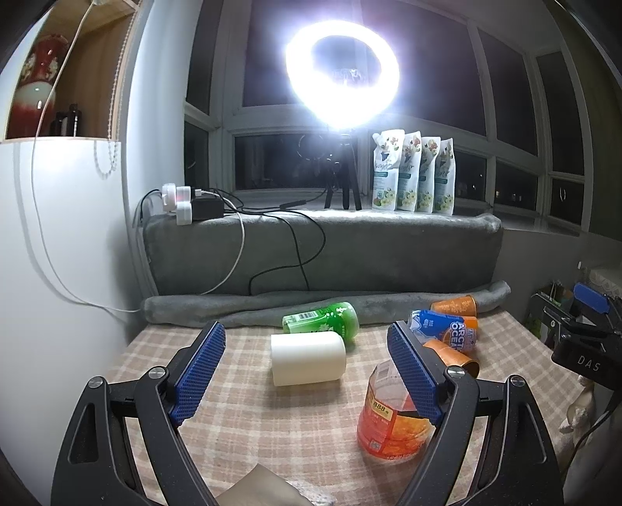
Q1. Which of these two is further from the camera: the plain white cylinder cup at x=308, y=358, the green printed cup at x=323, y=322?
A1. the green printed cup

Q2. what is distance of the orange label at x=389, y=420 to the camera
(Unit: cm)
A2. 16.7 cm

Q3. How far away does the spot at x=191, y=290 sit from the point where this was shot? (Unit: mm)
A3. 461 mm

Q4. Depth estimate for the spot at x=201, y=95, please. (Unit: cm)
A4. 80.8 cm

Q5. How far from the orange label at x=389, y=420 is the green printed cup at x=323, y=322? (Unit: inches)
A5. 8.1 in

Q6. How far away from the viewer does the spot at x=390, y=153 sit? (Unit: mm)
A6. 562 mm

